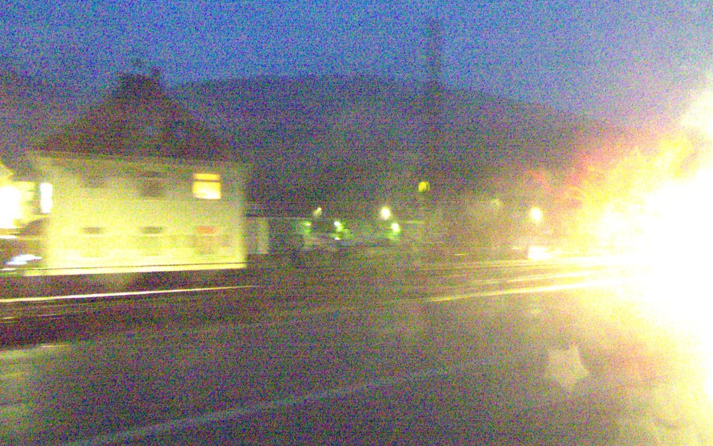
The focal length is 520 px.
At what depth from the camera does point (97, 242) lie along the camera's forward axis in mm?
32960

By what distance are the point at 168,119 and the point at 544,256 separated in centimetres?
2897

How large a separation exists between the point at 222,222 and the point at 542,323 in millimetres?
31104

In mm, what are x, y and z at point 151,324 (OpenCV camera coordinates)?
(-3275, 1556, 8360)

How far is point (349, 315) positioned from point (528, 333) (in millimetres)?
2980

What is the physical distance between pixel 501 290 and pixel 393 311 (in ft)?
13.7

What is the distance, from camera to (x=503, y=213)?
72305 mm

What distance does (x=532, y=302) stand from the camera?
35.5ft

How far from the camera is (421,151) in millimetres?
21675

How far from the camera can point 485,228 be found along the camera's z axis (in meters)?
68.9

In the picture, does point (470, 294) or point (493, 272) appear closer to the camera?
point (470, 294)

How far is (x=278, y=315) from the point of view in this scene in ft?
28.7

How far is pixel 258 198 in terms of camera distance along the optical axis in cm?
3983

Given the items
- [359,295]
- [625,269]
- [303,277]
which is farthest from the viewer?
[625,269]

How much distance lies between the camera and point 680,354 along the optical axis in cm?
626

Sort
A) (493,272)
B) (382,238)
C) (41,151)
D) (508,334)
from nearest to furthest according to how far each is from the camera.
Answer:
(508,334) → (493,272) → (41,151) → (382,238)

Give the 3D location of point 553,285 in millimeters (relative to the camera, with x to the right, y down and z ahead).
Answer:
(5286, 1611, 13995)

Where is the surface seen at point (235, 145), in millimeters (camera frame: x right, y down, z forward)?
(-8574, -5245, 37039)

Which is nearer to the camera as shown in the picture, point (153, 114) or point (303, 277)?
point (303, 277)

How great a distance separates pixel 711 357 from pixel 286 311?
21.7 feet

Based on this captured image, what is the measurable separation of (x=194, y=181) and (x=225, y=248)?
4.94m

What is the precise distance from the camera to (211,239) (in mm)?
36591

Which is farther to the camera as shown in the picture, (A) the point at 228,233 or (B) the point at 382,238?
(B) the point at 382,238
